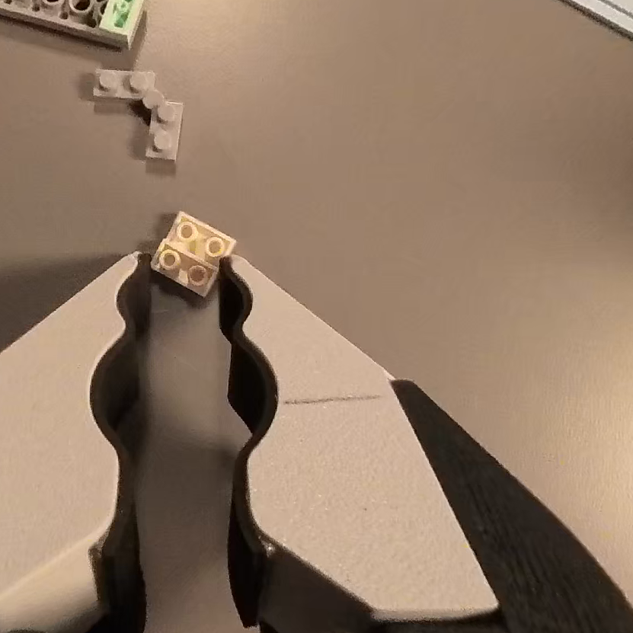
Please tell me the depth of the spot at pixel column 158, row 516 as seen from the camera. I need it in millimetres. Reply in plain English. The depth of the spot at pixel column 158, row 516 is 140 millimetres.
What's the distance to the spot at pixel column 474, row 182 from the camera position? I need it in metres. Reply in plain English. The spot at pixel column 474, row 182 lies at roughly 0.173 metres from the camera.
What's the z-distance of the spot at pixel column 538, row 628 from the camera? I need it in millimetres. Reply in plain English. The range from the camera to the spot at pixel column 538, row 628 is 68 millimetres.
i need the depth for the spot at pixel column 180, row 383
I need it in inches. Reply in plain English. Along the camera's viewing axis, the spot at pixel column 180, row 383 is 5.8 inches out.
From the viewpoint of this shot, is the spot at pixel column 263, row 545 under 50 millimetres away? No
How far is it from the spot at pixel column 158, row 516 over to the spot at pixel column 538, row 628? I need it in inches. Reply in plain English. The 3D distance between the spot at pixel column 158, row 516 and the spot at pixel column 538, row 628 comes to 3.7 inches.
